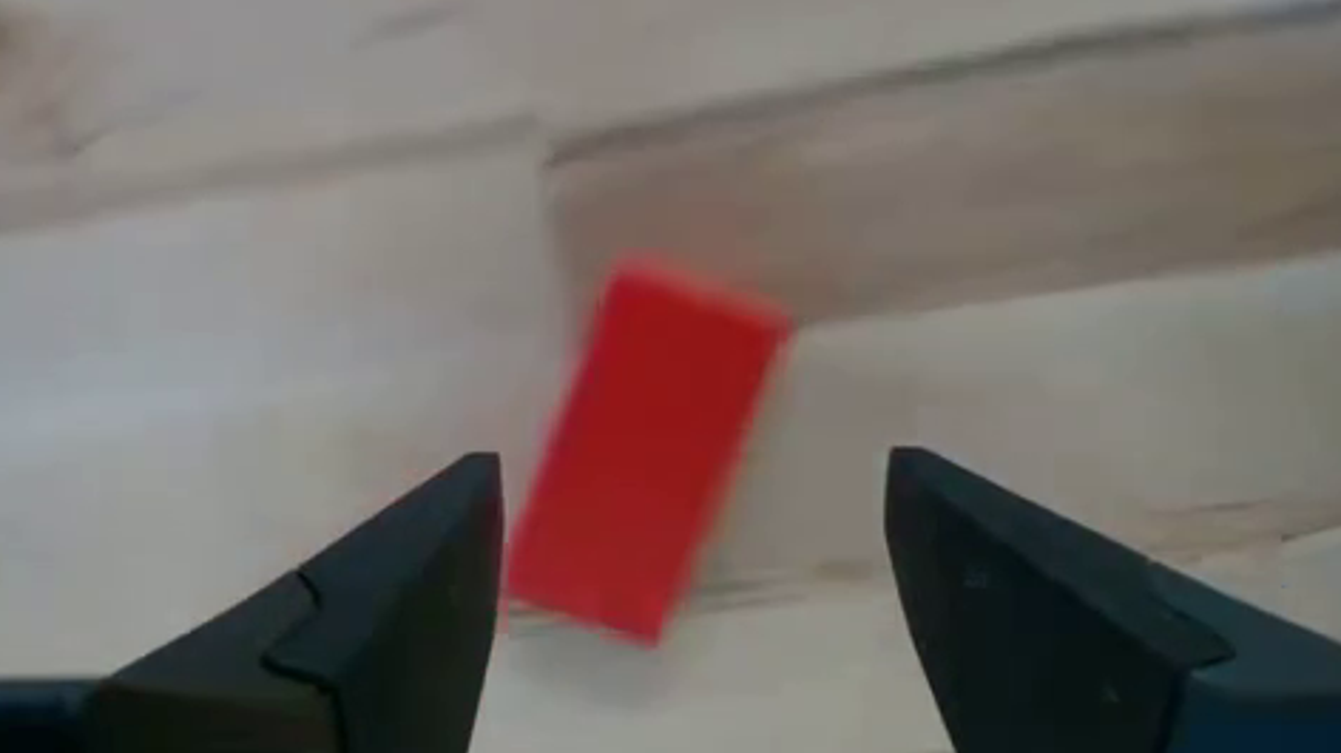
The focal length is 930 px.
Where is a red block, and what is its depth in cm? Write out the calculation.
Position in the image: (643, 447)
Edges: (555, 417), (729, 486)
Size in the image = √((729 − 555)² + (486 − 417)²) = 187 px
Real size ≈ 3.1 cm
Distance from the camera = focal length × real size / size in the image = 930 × 3.1 / 187 = 15.4 cm
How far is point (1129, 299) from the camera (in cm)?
16.0
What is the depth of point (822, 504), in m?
0.17
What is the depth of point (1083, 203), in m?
0.16
